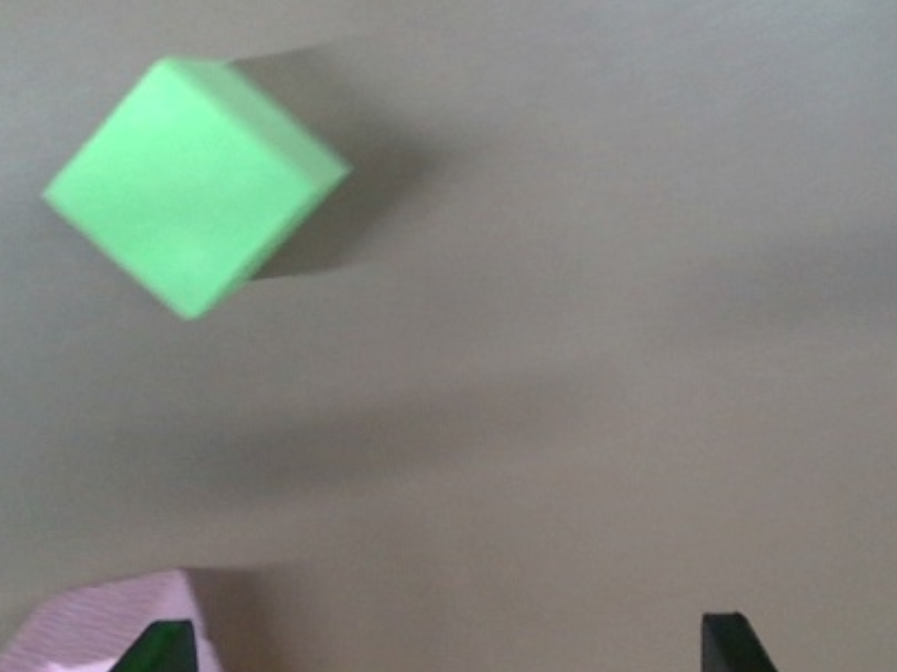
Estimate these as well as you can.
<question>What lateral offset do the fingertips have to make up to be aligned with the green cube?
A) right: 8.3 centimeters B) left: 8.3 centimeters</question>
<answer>B</answer>
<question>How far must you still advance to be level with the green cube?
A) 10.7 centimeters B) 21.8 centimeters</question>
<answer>A</answer>
